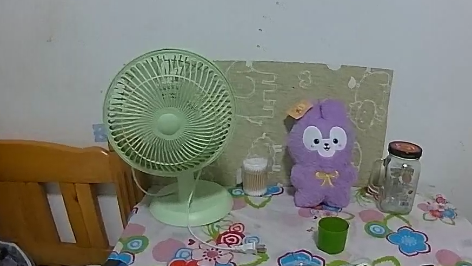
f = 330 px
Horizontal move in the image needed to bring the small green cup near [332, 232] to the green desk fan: left.
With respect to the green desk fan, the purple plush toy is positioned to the right in the frame.
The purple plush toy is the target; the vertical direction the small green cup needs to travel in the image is up.
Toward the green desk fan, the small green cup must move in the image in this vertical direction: up.
